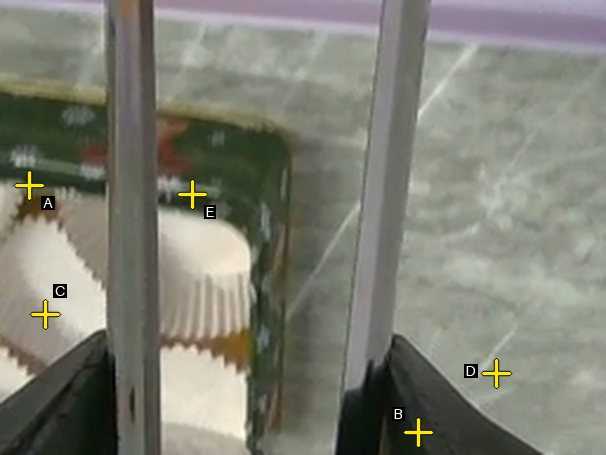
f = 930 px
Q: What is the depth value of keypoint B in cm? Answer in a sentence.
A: The range from the camera to keypoint B is 10.1 centimeters.
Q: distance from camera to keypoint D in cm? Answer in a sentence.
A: From the lens, keypoint D is about 36.4 centimeters away.
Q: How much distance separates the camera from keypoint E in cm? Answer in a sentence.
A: From the look of it, keypoint E is 28.0 centimeters from the camera.
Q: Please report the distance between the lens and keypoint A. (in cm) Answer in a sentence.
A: The estimated depth of keypoint A from the camera is 27.8 centimeters.
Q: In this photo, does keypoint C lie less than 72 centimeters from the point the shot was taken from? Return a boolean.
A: True
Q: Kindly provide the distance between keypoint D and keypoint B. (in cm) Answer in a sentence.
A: In the real scene, keypoint D and keypoint B are separated by 27.3 centimeters, point to point.
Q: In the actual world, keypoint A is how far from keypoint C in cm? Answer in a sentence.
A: The straight-line distance between keypoint A and keypoint C is 9.3 centimeters.
